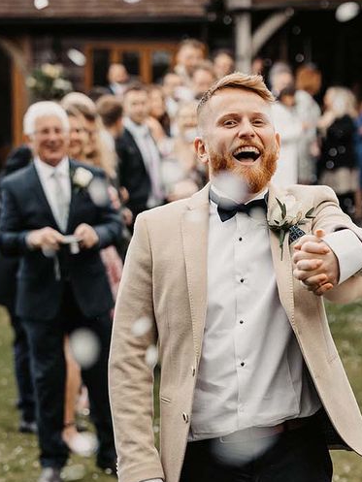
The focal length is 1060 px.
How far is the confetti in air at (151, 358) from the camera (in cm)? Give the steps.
Endpoints: (153, 345), (151, 368)
True span: about 6.8 cm
Span in the image = sqrt((153 - 151)^2 + (368 - 345)^2) = 23 px
Distance from the camera = focal length * true span / span in the image = 1060 * 6.8 / 23 = 313.4 cm
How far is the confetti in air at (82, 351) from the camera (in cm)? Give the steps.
Endpoints: (84, 328), (84, 369)
True span: about 23.0 cm
Span in the image = 369 - 328 = 41 px
Distance from the camera = focal length * true span / span in the image = 1060 * 23.0 / 41 = 594.6 cm
